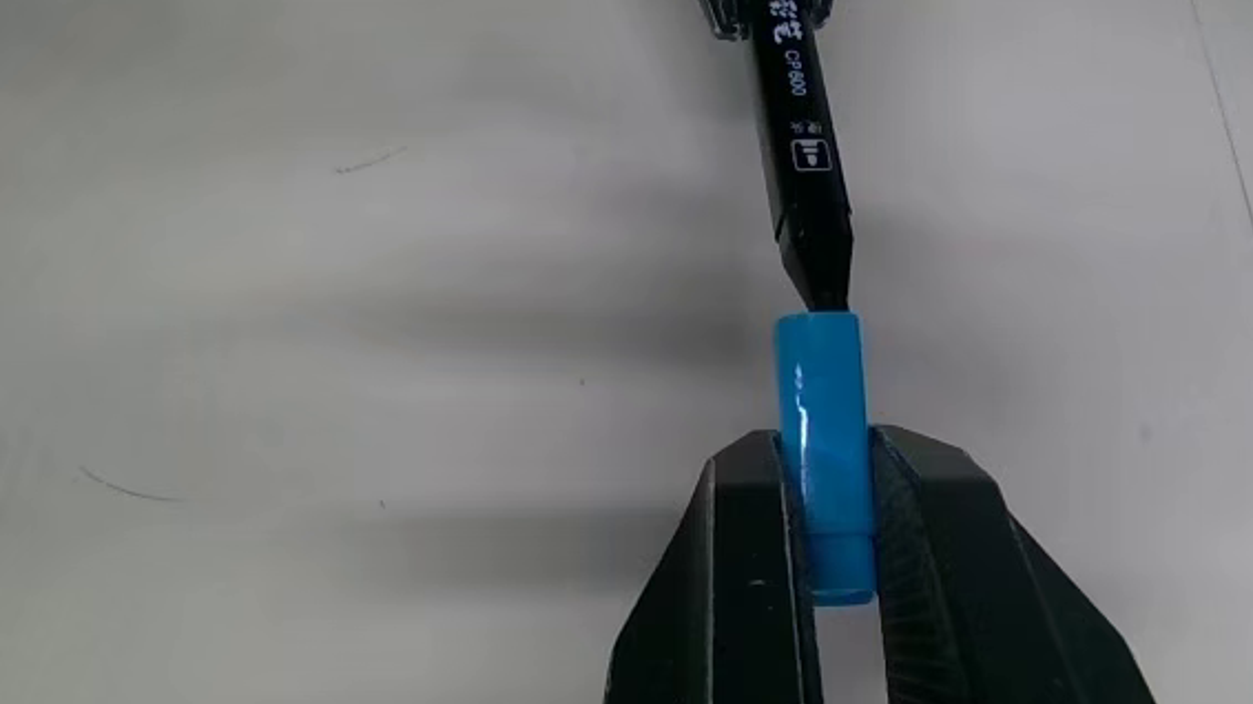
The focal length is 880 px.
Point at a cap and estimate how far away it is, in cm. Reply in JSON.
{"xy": [815, 448], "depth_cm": 9.6}
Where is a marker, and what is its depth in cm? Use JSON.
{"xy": [782, 83], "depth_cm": 13.6}
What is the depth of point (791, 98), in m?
0.135
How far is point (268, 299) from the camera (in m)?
0.153
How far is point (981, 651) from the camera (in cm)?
6.3
